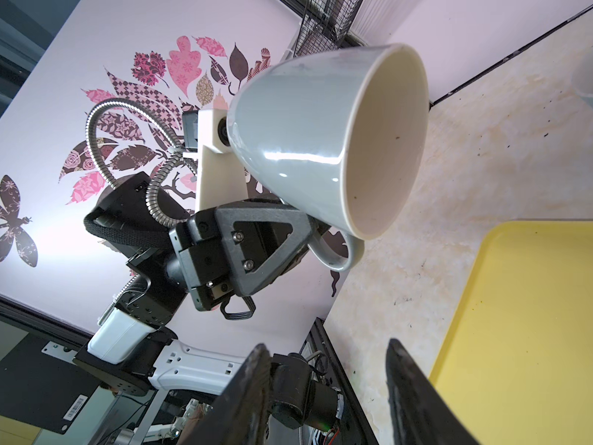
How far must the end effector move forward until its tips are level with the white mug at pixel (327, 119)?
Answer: Ignoring sideways offset, the white mug at pixel (327, 119) is ahead of the fingertips along the tool axis by 3.6 centimeters.
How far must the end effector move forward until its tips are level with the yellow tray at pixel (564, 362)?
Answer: Ignoring sideways offset, the yellow tray at pixel (564, 362) is ahead of the fingertips along the tool axis by 8.4 centimeters.
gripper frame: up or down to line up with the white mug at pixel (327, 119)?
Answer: In the tool frame, the vertical direction toward the white mug at pixel (327, 119) is up.
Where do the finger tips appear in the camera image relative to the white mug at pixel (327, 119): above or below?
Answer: The finger tips appear below the white mug at pixel (327, 119) in the camera image.
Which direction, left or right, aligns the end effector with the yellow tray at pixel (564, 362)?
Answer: The lateral correction needed for the yellow tray at pixel (564, 362) is to the right.
